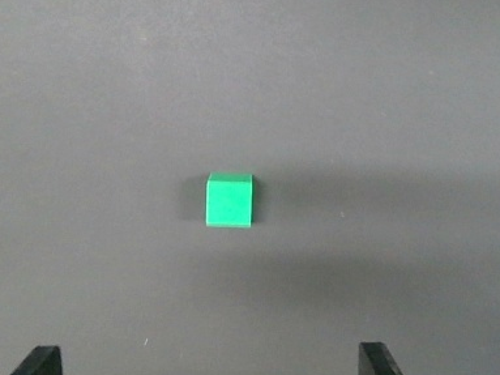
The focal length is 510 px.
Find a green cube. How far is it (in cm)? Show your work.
Position in the image: (227, 190)
Opposite edges: (228, 227), (230, 173)
Size in the image = sqrt((230 - 228)^2 + (227 - 173)^2) = 54 px
Actual size: about 4.3 cm
Distance from the camera = focal length * actual size / size in the image = 510 * 4.3 / 54 = 40.6 cm
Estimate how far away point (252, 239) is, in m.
0.435
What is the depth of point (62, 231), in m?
0.433
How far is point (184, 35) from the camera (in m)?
0.399
